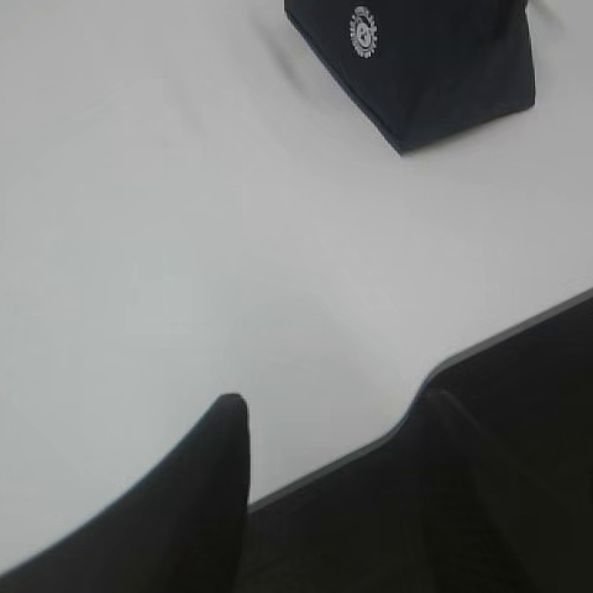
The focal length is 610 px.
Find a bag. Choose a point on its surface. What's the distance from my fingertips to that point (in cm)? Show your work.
Where the fingertips would meet: at (332, 436), depth ≈ 12.0 cm
Bag: at (433, 68), depth ≈ 40.9 cm
Forward = object depth - fingertip depth = 40.9 - 12.0 = 28.9 cm
Right of the fingertips ≈ 7.3 cm
Down from the fingertips ≈ -17.1 cm
Straight-line distance = √(forward² + right² + down²) = √(28.9² + 7.3² + (-17.1)²) = 34.4 cm
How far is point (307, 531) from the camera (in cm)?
105.4
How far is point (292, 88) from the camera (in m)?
0.512
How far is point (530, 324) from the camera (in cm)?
39.4
